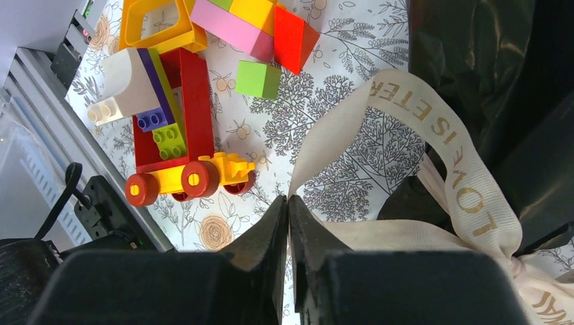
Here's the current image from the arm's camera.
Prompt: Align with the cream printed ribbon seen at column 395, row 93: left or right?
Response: right

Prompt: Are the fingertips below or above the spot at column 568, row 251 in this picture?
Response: above

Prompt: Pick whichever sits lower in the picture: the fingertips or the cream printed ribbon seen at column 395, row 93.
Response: the fingertips

